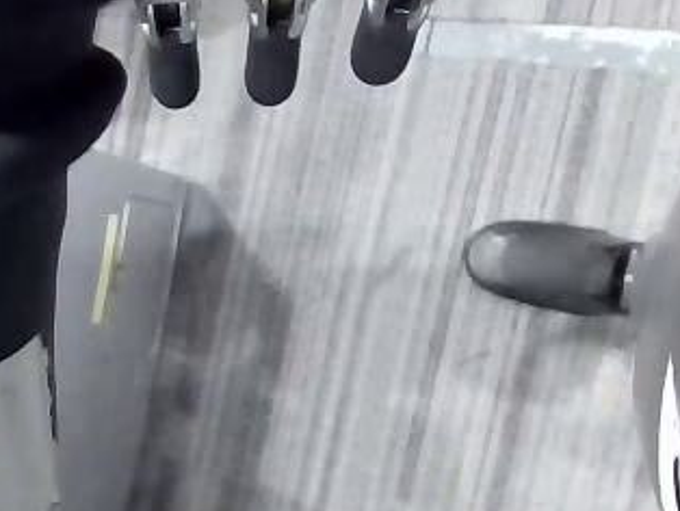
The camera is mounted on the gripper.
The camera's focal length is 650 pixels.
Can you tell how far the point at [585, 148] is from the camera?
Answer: 584mm
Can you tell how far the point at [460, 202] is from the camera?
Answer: 603mm
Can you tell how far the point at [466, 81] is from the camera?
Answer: 605mm
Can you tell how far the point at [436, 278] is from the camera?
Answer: 605mm
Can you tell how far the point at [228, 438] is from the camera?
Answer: 641mm
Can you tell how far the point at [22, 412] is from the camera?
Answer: 55mm
